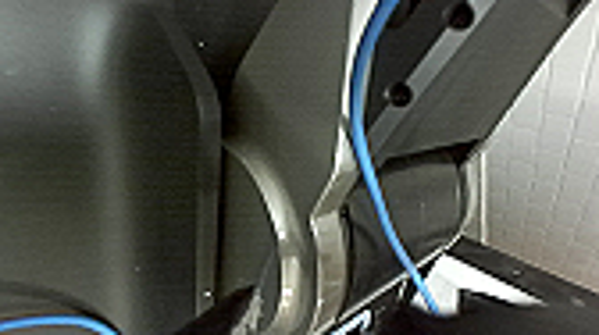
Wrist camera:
**Question:** Checking: how far is pixel [572, 90] from my camera right now? Tell me briefly.
**Answer:** Somewhere near 0.887 metres.

**Question:** Between pixel [319, 58] and pixel [155, 197], what's closest to the camera? Tell me briefly.
**Answer:** Going with pixel [319, 58].

**Question:** Pixel [16, 251] or pixel [165, 301]: which one is nearer the camera? Answer in a sentence.
**Answer:** It's pixel [16, 251].

**Question:** Checking: how far is pixel [254, 98] from my camera right now? Answer in a sentence.
**Answer:** It's roughly 0.138 metres from the lens.

**Question:** How much distance separates the camera from pixel [351, 183]? Tell me briefly.
**Answer:** Close to 0.126 metres.

